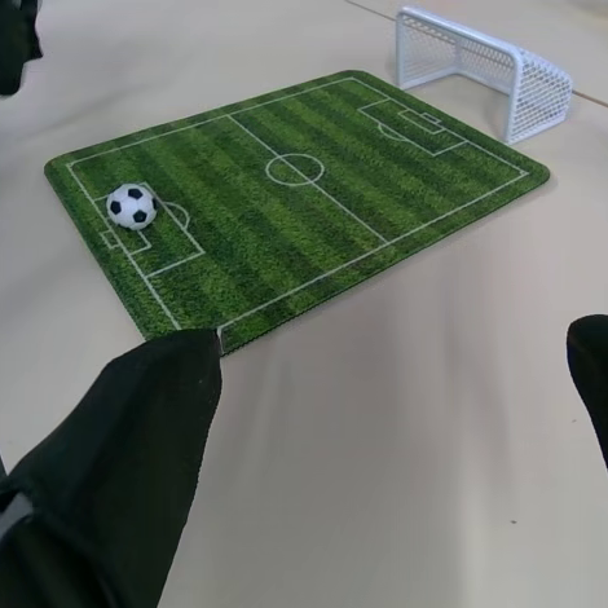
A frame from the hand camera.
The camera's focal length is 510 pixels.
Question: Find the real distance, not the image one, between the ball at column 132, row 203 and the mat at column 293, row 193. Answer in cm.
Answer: Estimated: 8.1 centimeters.

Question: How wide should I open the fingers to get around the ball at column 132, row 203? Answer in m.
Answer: 0.022 meters wide.

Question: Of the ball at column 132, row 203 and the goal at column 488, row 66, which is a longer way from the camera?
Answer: The goal.

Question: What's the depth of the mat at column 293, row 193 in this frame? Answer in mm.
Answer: It's about 279 millimeters away.

